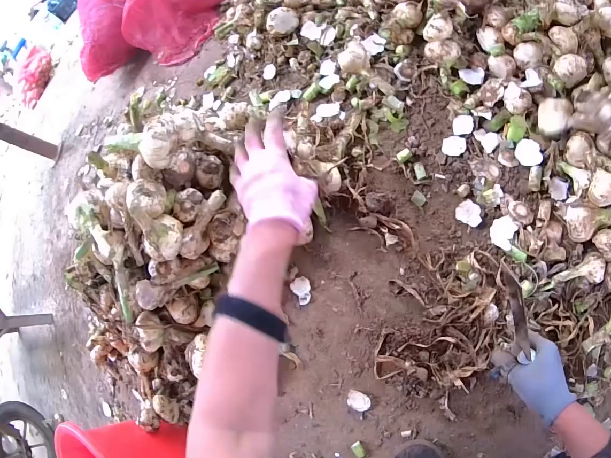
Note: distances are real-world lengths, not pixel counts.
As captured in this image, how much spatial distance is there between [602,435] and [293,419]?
17.64 inches

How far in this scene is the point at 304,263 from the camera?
505mm

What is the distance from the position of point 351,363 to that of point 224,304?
25.2 cm

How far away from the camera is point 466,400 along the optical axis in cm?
38.0

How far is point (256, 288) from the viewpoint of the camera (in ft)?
0.98

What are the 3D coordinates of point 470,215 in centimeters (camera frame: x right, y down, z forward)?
(23.0, -2.1, 42.1)

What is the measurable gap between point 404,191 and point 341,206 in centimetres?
9.9

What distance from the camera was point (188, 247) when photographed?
1.428 feet

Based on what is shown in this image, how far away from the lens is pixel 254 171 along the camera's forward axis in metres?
0.36

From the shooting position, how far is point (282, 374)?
49.1 cm

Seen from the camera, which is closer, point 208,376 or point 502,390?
point 208,376

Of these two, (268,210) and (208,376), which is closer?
(208,376)

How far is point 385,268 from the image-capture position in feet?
1.51

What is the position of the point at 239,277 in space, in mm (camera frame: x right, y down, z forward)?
(-63, 45, 304)

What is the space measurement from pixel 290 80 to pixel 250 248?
1.367 ft

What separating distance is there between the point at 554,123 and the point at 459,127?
0.15 metres

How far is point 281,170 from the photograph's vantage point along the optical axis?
34.2 cm

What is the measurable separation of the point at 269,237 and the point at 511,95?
41.0 cm

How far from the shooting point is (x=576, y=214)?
316mm

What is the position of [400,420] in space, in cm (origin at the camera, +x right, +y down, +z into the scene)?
(12.7, 28.3, 41.1)
